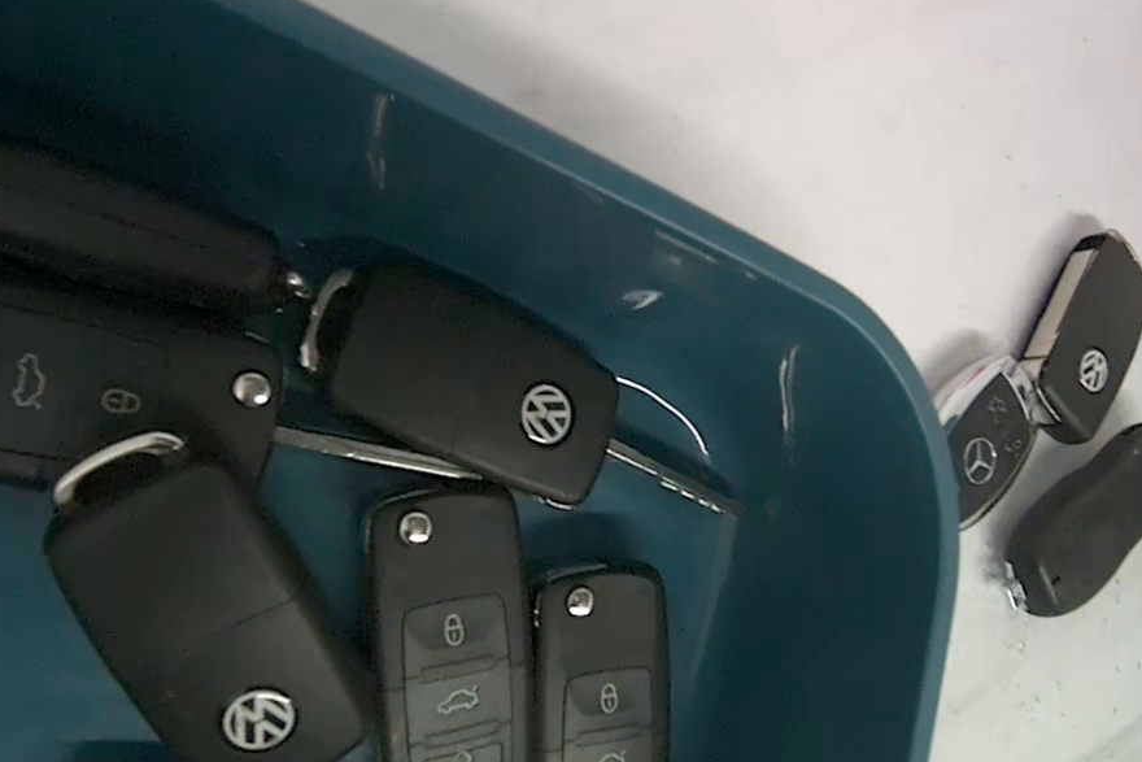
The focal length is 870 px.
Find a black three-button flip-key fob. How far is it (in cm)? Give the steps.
Pixel: (441, 538)
Endpoints: (377, 669), (530, 657)
Span in pixels = √((530 - 377)² + (669 - 657)²) = 153 px
Physical span ≈ 3.1 cm
Distance = focal length × physical span / span in pixels = 870 × 3.1 / 153 = 17.6 cm
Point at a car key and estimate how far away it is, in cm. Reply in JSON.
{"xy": [190, 592], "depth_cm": 14.3}
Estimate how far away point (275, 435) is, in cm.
15.9
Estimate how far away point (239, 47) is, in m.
0.121
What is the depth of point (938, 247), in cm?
26.5
